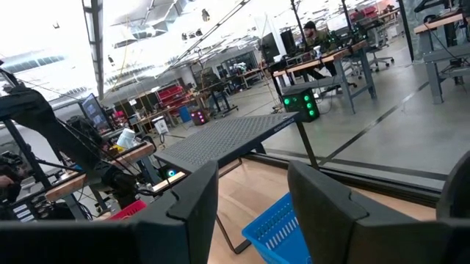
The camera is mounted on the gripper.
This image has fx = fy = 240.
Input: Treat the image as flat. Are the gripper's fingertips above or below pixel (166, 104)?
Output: below
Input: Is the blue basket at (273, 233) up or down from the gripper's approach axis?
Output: down
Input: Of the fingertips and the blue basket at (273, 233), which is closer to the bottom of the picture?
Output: the blue basket at (273, 233)
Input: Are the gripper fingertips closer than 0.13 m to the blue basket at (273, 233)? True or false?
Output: false
